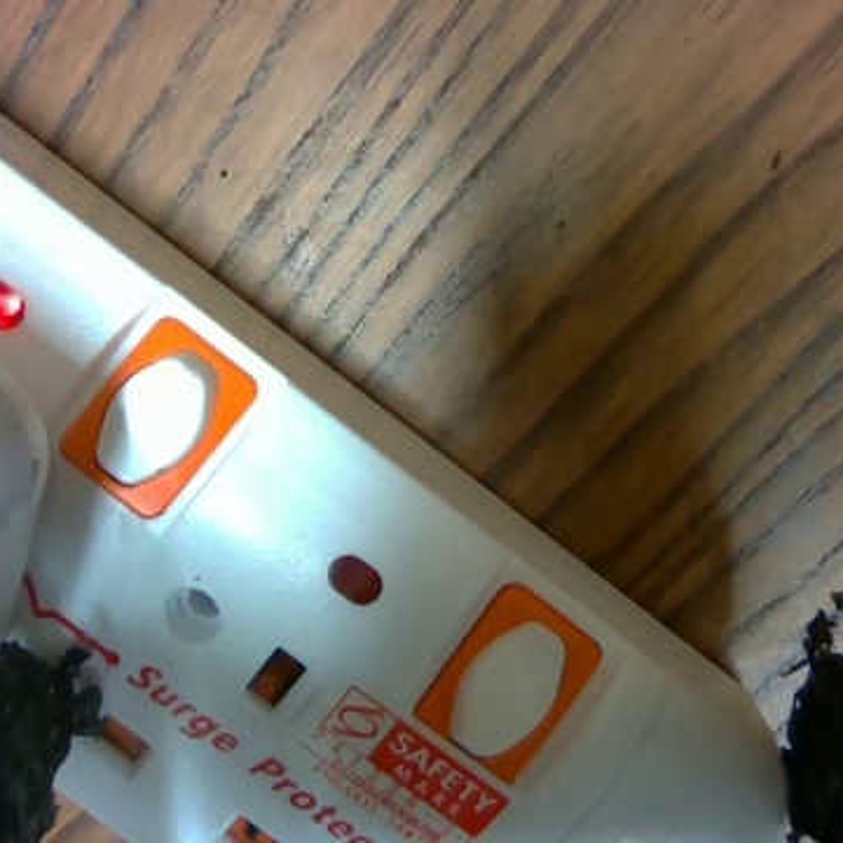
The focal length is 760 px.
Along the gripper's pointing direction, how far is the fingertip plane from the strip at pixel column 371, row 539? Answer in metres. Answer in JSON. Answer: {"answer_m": 0.008}
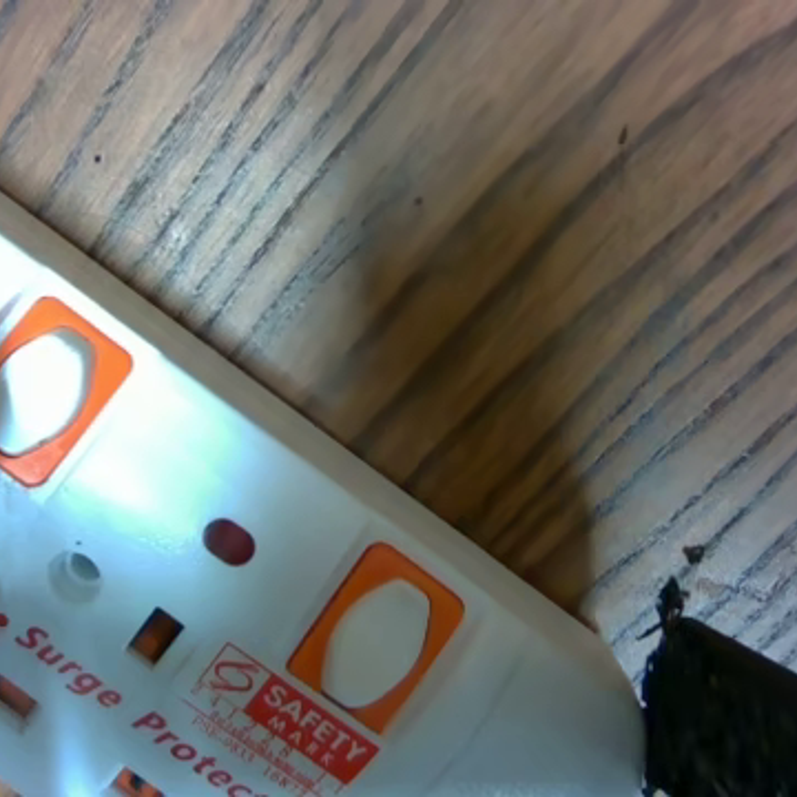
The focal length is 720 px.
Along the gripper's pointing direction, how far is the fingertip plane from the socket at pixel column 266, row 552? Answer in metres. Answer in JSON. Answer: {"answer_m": 0.005}
